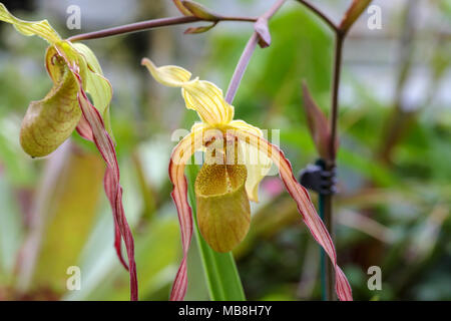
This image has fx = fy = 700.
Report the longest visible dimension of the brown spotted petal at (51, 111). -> Estimated 0.047 metres.
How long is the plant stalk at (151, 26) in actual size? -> I make the plant stalk at (151, 26) about 0.084 metres.
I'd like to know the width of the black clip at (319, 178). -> It's about 0.015 metres across.
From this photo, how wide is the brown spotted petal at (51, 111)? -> I'd put it at 0.025 metres.
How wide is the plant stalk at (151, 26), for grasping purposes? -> 0.004 metres or so.
